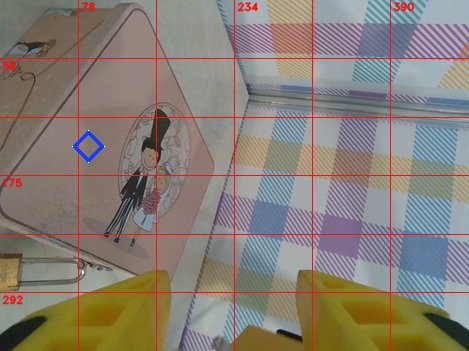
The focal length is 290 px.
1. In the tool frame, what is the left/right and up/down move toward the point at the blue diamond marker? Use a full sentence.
In the plane normal to the approach direction, the tool must move to align with the point at the blue diamond marker by 9.6 centimetres to the left and 0.6 centimetres up.
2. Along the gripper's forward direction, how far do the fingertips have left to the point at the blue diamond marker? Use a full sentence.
Along the gripper's pointing direction, the point at the blue diamond marker lies ahead of the fingertips by 11.5 centimetres.
